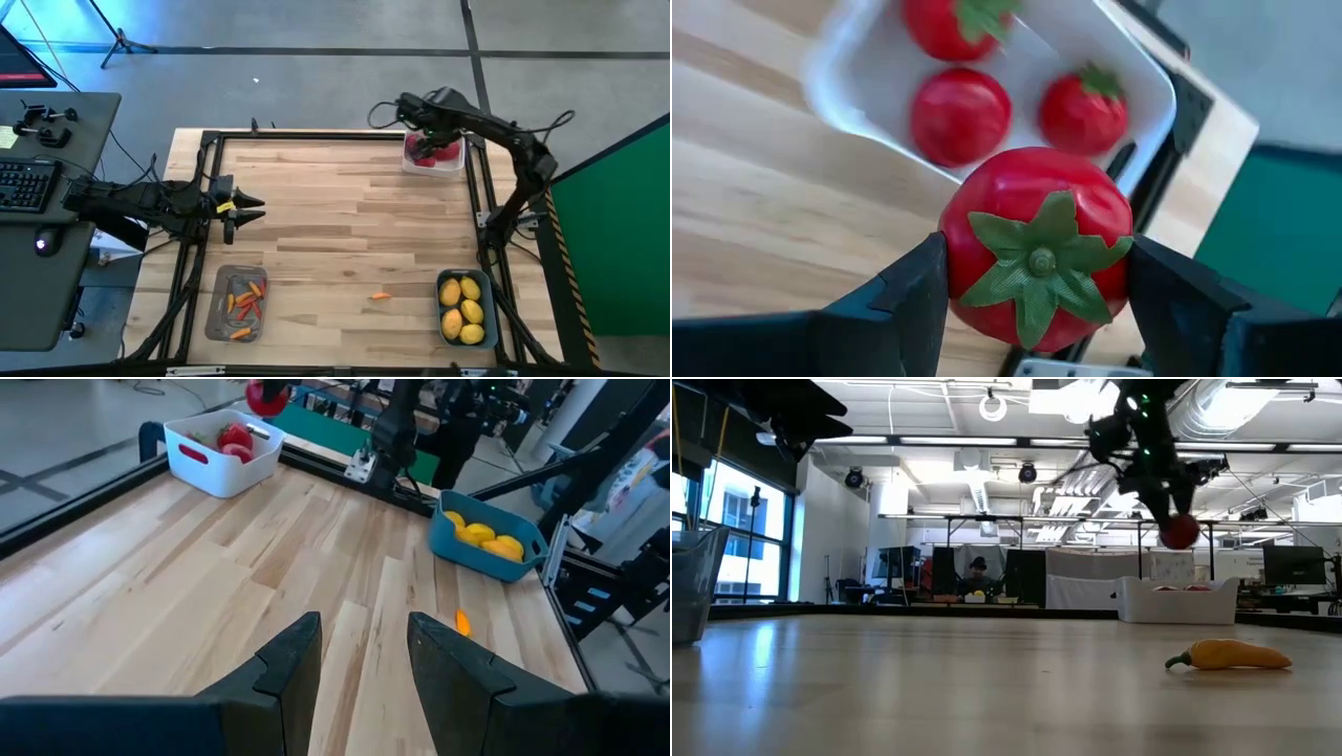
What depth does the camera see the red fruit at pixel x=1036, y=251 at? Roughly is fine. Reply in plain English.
It's roughly 4 inches from the lens.
